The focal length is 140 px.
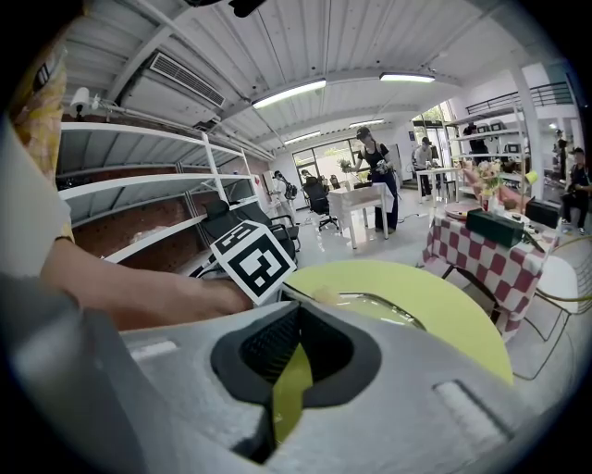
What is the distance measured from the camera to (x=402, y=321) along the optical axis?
0.642ft

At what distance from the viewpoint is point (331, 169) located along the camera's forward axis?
4610 millimetres

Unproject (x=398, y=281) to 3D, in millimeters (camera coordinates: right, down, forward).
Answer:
(238, 119, 286)

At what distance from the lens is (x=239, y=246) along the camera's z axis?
0.451 feet

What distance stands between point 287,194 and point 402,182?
428.5 centimetres

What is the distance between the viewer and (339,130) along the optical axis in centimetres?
421.1

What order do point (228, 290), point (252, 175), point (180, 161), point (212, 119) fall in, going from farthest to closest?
point (252, 175) → point (212, 119) → point (180, 161) → point (228, 290)

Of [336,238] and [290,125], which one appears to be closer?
[336,238]

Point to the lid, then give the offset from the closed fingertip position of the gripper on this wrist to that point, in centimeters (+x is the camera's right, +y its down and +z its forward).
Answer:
(383,308), offset (17.7, 10.1, 13.1)

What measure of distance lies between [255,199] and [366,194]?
6.056 ft

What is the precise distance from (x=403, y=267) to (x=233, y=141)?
367.7cm

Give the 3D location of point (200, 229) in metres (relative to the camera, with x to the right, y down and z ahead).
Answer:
(-1.418, -0.045, 1.781)

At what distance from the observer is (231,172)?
8.543 ft

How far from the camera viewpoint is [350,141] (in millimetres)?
4328

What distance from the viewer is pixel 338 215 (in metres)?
1.971

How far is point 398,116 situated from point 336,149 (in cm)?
248.7

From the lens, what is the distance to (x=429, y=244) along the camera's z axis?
2.279 ft

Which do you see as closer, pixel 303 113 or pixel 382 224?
pixel 382 224
